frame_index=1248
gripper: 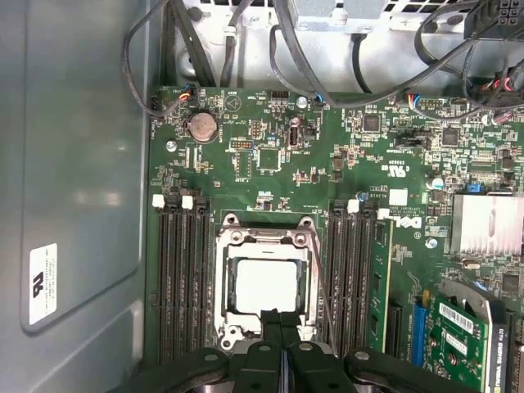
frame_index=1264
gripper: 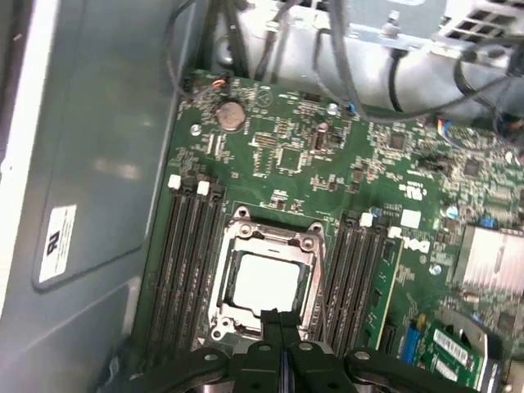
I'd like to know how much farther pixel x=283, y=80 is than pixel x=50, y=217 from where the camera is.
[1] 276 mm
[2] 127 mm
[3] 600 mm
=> 2
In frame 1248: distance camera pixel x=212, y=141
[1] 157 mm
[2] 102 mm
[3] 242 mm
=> 3
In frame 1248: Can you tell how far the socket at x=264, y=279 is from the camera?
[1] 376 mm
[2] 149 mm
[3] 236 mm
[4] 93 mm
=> 3
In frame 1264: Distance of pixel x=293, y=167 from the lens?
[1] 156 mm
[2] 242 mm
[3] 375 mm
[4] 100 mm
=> 2
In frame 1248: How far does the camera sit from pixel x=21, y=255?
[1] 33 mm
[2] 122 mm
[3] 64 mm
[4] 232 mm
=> 2
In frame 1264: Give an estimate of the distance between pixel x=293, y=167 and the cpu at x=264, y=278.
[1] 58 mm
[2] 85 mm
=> 2
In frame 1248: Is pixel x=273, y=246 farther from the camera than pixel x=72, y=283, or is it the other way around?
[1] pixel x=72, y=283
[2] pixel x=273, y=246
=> 2
